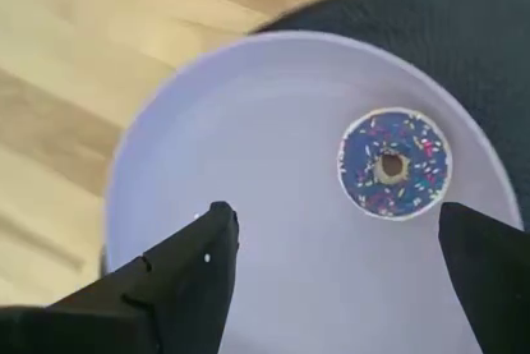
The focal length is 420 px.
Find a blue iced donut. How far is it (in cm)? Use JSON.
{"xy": [393, 151], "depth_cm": 17.4}
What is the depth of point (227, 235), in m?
0.09
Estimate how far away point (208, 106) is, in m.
0.20
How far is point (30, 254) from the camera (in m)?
0.26
